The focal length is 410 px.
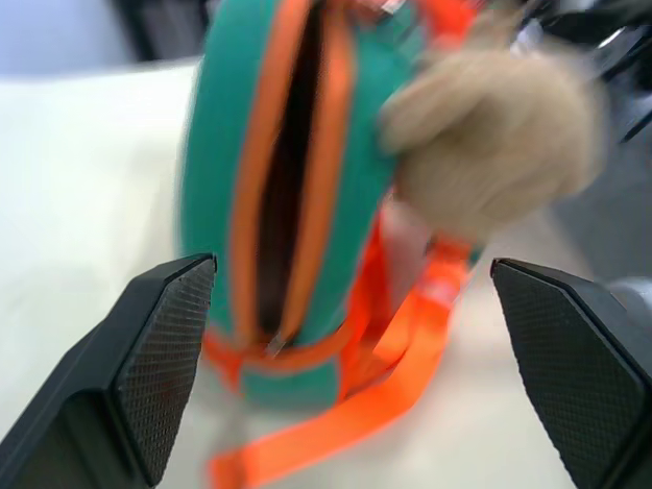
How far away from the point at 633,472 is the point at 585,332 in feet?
0.071

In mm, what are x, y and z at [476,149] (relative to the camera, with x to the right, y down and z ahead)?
(47, -30, 130)

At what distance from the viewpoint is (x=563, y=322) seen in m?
0.074

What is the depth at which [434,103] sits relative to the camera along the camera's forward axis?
112 millimetres

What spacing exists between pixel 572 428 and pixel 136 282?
0.273 ft

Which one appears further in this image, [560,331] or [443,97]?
[443,97]

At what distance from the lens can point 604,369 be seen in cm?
6.4

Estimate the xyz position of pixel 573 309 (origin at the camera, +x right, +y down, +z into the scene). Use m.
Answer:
(0.043, 0.011, 0.071)

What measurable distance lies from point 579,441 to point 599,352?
1.7 cm

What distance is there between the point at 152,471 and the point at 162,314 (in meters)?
0.026

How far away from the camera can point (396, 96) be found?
0.116 meters

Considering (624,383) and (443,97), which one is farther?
(443,97)

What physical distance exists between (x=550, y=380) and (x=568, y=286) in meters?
0.019

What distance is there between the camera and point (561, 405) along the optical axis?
0.074 m

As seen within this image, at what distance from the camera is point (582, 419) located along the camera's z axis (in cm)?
6.9

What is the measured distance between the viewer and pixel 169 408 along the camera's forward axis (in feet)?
0.242

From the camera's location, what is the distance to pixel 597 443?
0.214ft

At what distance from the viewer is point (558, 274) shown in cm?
8.1

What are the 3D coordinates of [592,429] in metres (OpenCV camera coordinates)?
(0.043, 0.030, 0.066)

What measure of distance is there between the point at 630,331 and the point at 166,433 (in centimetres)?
8.0
